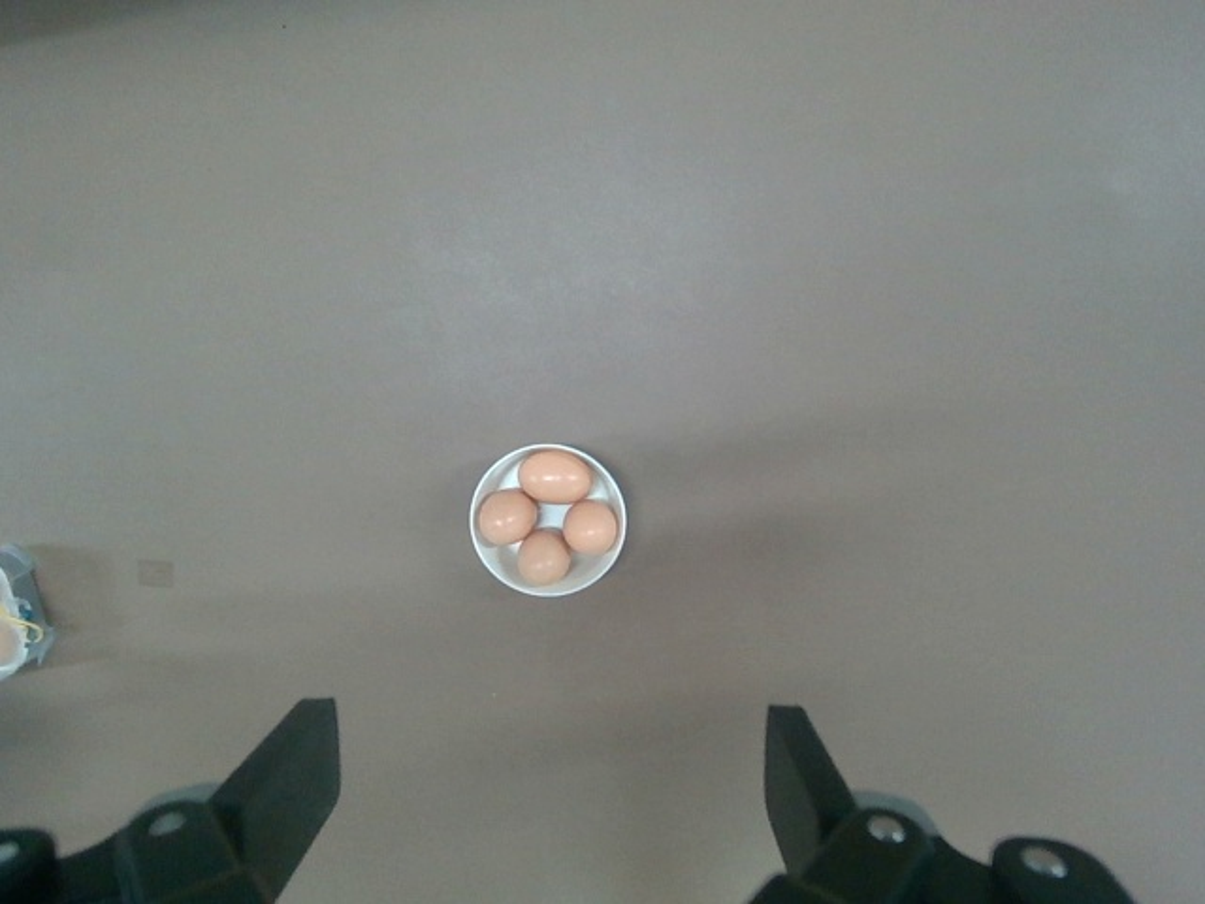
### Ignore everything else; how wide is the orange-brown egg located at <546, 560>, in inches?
1.5 in

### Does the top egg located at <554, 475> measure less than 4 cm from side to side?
no

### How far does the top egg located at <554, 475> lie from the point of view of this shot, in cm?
55.1 cm

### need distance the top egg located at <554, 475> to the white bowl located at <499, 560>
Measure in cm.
8.2 cm

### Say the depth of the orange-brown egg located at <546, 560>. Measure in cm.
55.2 cm

